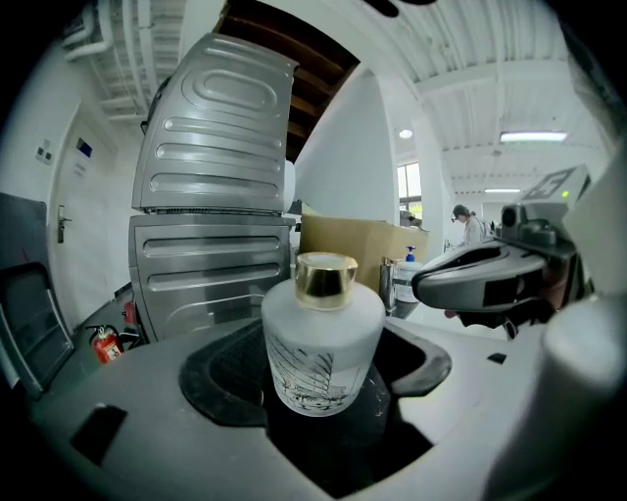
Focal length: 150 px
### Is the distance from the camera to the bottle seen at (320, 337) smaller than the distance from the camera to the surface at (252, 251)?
yes

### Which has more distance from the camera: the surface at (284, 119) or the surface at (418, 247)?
the surface at (418, 247)

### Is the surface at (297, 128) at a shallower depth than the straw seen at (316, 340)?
straw not found

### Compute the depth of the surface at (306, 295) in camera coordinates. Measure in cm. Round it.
roughly 7 centimeters

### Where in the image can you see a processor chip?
processor chip not visible

